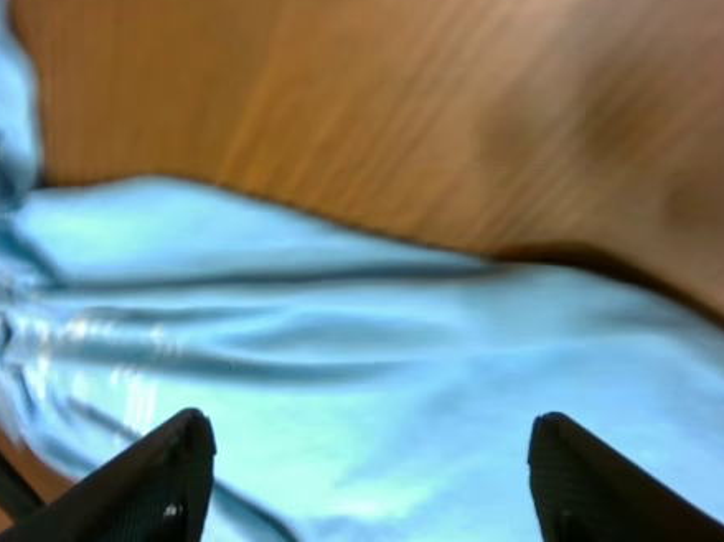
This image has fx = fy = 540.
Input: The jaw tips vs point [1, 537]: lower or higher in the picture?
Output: Higher.
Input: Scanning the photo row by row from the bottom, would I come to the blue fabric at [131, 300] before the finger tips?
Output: No.
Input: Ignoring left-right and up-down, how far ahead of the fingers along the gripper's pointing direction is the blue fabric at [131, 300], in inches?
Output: Roughly 7.4 in.
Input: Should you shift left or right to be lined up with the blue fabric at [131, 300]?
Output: Left.
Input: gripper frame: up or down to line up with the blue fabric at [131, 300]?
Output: Down.
